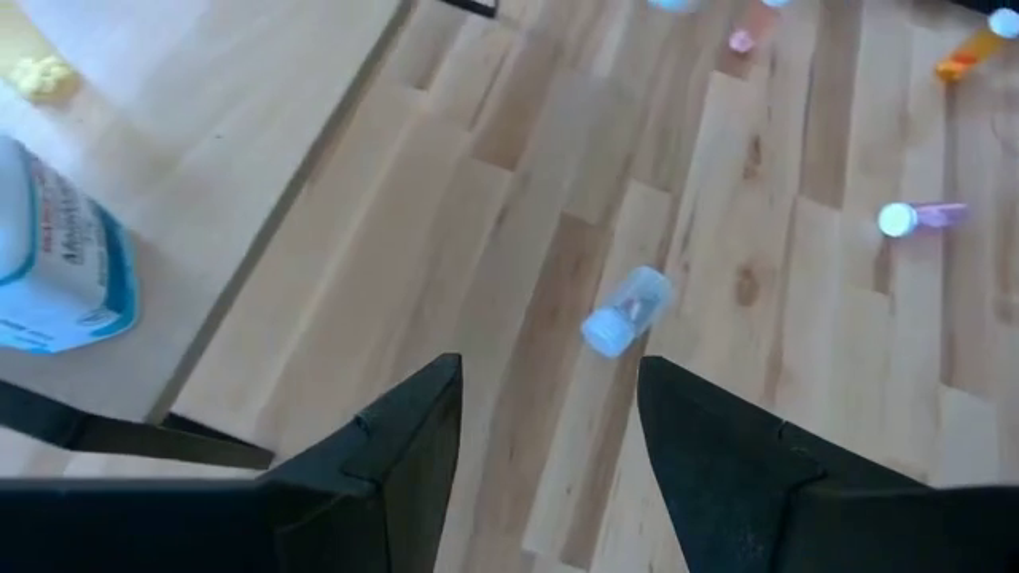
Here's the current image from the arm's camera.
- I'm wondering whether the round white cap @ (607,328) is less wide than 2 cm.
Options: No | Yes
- No
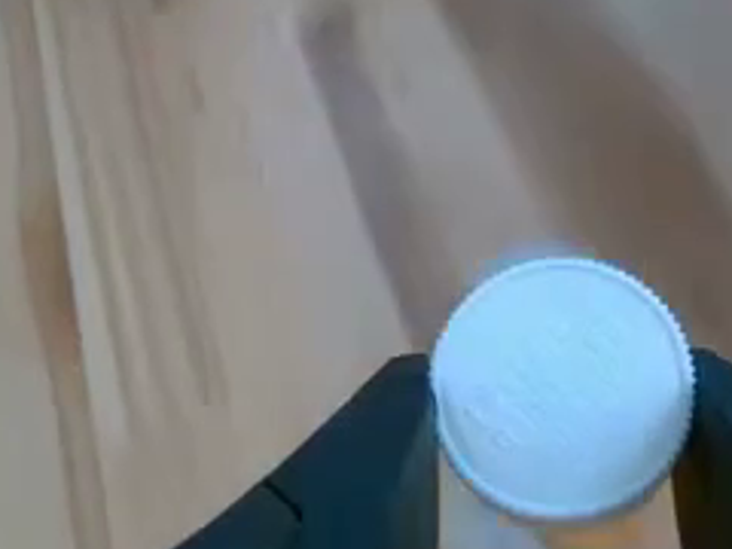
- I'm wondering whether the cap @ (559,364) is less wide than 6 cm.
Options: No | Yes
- Yes
